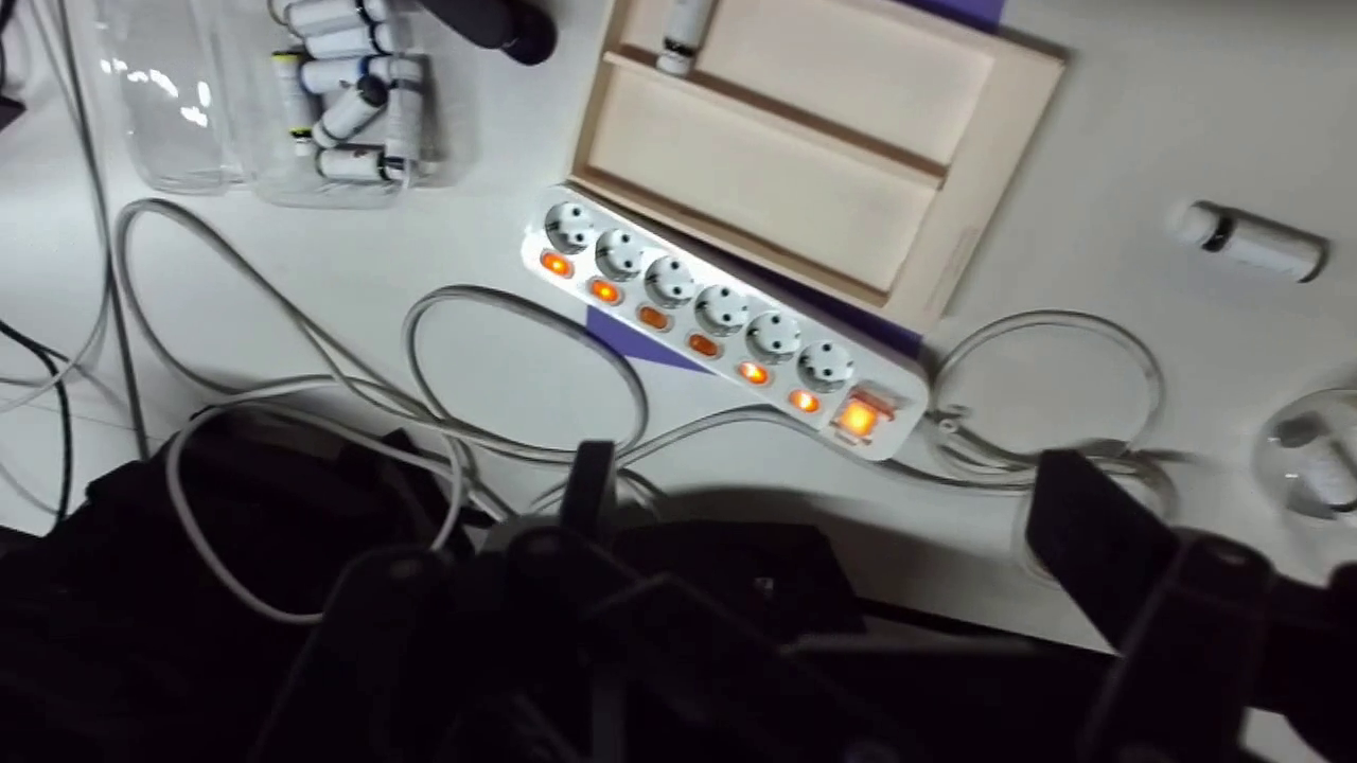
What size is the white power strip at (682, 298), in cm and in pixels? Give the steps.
True size ≈ 31.3 cm
Edge pixels: (533, 218), (915, 425)
Size in pixels = √((915 − 533)² + (425 − 218)²) = 434 px
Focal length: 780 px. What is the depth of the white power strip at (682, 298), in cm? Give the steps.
Depth = focal length × true size ÷ size in pixels = 780 × 31.3 ÷ 434 = 56.3 cm
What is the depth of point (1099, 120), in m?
0.49
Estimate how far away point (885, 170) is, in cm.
52.2
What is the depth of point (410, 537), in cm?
72.2
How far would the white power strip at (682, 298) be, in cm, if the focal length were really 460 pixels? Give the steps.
Depth = focal length × true size ÷ size in pixels = 460 × 31.3 ÷ 434 = 33.2 cm
